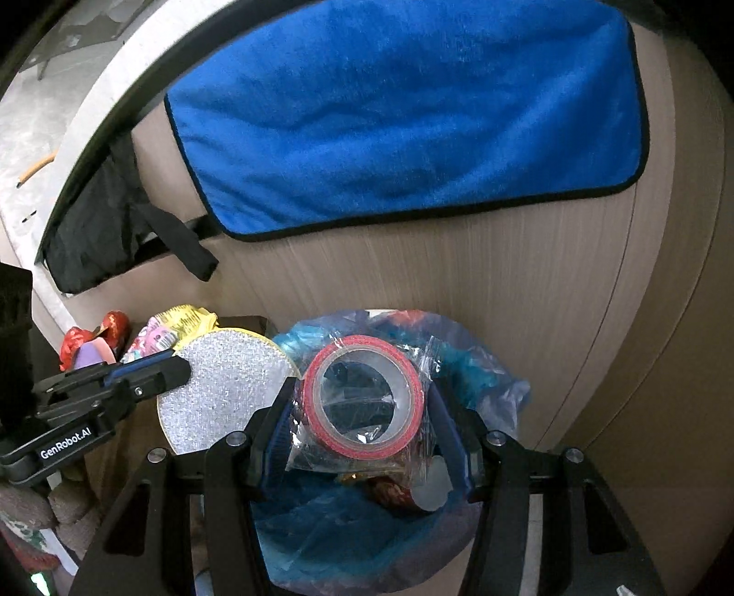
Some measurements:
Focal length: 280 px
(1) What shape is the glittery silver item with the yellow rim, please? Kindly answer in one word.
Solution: Round
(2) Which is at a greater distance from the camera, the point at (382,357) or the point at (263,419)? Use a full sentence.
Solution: In this photo, of the point at (382,357) and the point at (263,419), the more distant one is the point at (382,357).
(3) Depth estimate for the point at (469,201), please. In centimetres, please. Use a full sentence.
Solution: From the lens, the point at (469,201) is about 16.7 centimetres away.
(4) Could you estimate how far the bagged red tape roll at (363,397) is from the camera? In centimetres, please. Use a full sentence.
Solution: The camera's distance to the bagged red tape roll at (363,397) comes out to 11.8 centimetres.
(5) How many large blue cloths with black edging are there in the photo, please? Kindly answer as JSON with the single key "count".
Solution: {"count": 1}
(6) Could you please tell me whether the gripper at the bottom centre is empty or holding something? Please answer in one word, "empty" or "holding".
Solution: Holding
